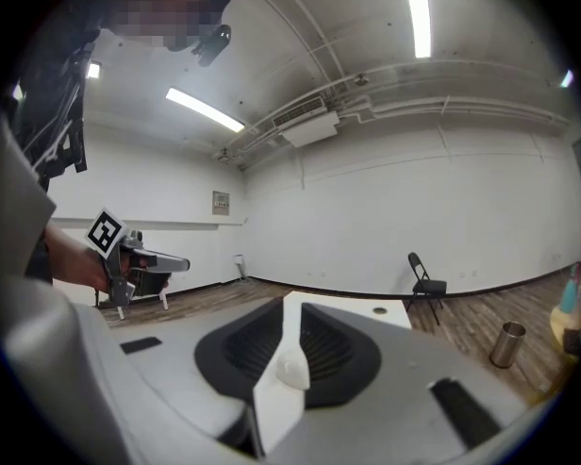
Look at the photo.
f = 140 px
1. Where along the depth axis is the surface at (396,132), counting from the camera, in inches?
67.7in
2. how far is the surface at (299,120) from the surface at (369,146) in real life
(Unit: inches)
49.5in
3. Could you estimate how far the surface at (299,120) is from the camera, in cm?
187.9cm
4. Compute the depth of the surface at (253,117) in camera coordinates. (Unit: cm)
225.4cm
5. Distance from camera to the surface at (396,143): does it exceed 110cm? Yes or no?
yes
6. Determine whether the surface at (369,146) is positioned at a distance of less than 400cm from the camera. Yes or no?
yes
